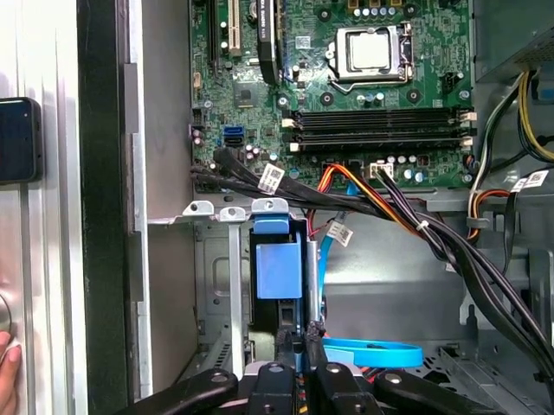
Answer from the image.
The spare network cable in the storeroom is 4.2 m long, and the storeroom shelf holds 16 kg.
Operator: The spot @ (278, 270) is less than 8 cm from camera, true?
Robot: no
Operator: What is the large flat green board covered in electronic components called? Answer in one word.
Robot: Motherboard
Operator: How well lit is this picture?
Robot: Brightly and clearly lit
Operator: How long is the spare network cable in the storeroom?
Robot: The spare network cable is 4.2 m long.
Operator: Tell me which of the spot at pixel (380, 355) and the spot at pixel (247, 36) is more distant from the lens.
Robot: the spot at pixel (247, 36)
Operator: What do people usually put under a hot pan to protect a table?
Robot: A trivet or heat mat
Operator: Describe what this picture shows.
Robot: A black gripper reaches into an open metal computer case containing a green circuit board, bundled cables and a blue plastic part.
